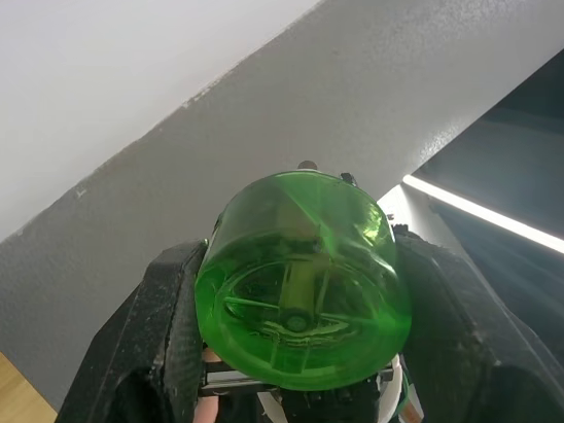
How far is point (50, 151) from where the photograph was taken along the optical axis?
19.39 inches

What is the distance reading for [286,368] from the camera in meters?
0.084

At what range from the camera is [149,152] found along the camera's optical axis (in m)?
0.629

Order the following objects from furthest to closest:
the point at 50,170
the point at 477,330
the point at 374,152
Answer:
the point at 374,152 → the point at 50,170 → the point at 477,330

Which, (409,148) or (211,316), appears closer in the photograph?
(211,316)

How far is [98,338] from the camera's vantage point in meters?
0.064

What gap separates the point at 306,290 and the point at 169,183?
60.6cm

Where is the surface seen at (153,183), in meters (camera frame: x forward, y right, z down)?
(0.642, -0.207, -0.045)

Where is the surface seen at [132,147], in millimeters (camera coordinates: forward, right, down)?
(620, -234, -99)

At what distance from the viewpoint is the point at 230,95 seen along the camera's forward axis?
64.3 cm

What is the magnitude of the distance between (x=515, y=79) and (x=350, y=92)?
339 millimetres

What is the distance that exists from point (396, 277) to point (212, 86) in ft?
1.992

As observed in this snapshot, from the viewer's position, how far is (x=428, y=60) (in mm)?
726

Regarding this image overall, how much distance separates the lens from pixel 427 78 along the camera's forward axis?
0.731 meters

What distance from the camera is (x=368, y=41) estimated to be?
2.269 feet

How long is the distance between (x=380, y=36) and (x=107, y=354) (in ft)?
2.415

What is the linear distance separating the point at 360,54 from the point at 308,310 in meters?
0.690

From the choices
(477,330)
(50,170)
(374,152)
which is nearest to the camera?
(477,330)

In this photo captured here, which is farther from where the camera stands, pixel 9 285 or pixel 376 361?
pixel 9 285

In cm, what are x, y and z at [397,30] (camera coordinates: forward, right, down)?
(70.1, 19.7, -31.0)

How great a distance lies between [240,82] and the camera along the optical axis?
0.644 meters

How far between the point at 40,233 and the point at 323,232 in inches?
26.77

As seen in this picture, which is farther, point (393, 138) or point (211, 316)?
point (393, 138)
